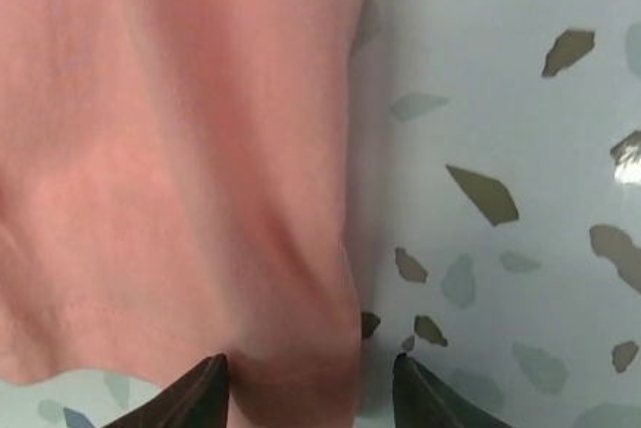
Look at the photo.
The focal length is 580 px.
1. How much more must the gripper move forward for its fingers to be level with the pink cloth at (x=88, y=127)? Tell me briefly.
About 4.1 cm along the axis.
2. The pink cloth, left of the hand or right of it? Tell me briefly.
My answer: left.
